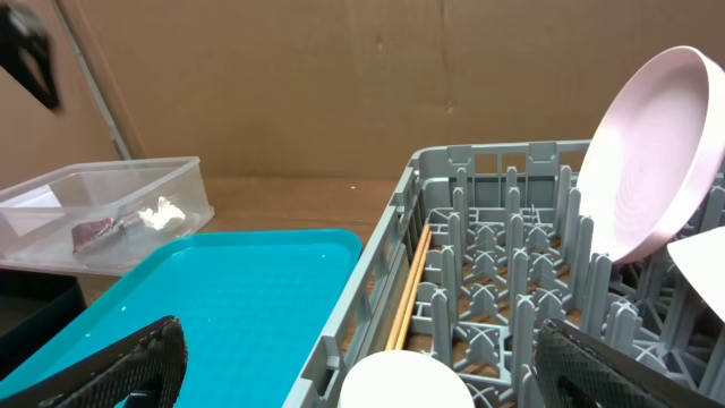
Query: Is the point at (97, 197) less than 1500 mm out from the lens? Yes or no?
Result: Yes
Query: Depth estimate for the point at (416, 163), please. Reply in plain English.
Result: Looks like 446 mm.
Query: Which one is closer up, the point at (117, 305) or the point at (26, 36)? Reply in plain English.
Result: The point at (26, 36).
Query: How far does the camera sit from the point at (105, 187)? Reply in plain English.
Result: Its depth is about 644 mm.
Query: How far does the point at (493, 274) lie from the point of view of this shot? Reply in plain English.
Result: About 362 mm from the camera.
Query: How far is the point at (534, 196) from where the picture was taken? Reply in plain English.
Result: 453 mm or so.
